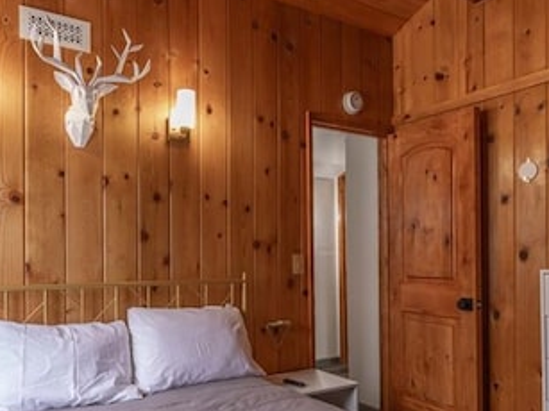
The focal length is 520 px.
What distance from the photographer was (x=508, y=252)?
2.97 metres

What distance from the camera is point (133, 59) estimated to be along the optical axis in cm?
271

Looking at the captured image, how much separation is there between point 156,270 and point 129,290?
0.17 meters

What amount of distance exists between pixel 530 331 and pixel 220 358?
1693 millimetres

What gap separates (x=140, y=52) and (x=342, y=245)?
10.8ft

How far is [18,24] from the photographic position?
241cm

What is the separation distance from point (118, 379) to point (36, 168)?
3.38ft

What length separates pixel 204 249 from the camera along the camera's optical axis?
280 cm

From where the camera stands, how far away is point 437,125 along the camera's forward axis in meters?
3.26

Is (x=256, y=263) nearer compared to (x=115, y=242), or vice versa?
(x=115, y=242)

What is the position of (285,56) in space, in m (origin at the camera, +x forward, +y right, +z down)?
(3.23, 0.06, -0.86)

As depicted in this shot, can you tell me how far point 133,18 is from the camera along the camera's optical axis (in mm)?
2732

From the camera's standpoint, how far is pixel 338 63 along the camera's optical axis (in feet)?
11.3

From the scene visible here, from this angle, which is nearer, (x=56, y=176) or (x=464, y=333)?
(x=56, y=176)

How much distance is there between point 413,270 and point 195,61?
1821 mm

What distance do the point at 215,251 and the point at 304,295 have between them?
2.21ft

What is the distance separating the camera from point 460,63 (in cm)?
329

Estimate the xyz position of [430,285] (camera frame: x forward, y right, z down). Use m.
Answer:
(3.22, 0.95, 0.50)

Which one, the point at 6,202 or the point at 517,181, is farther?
the point at 517,181

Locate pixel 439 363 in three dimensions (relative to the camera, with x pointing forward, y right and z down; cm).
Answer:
(313, 100, 97)

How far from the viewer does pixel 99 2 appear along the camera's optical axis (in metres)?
2.64
